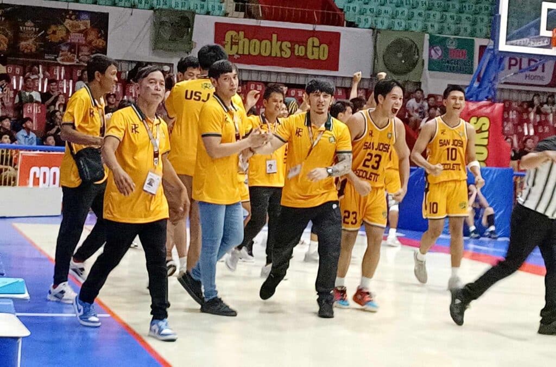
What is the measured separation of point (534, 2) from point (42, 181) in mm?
7952

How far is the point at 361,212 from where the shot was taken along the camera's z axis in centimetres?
630

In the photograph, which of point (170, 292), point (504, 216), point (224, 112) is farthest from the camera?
point (504, 216)

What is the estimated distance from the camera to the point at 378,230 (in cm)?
625

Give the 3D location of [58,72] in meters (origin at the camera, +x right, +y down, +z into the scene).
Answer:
(-4.76, -2.41, 17.39)

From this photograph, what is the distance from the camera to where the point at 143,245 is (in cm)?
502

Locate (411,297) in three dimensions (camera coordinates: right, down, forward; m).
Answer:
(1.18, 1.00, 7.04)

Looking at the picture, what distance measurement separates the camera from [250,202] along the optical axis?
26.5 feet

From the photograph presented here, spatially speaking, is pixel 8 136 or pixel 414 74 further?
pixel 414 74

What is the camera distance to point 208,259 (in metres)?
5.70

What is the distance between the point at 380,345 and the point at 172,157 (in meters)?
2.40

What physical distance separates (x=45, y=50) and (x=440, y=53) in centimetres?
925

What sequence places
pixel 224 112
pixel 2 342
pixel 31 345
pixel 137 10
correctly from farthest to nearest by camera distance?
pixel 137 10, pixel 224 112, pixel 31 345, pixel 2 342

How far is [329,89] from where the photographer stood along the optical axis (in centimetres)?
590

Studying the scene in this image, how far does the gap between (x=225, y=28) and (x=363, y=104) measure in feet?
32.4

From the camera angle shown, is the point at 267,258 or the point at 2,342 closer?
the point at 2,342

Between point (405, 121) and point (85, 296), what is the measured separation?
14.8 metres

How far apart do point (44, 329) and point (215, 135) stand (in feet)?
5.52

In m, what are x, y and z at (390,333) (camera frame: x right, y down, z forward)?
(0.78, 1.04, 5.55)

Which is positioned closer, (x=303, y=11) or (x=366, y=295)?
(x=366, y=295)

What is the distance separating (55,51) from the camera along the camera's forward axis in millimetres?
17281

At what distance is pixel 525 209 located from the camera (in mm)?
5633

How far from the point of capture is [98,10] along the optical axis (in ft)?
57.1
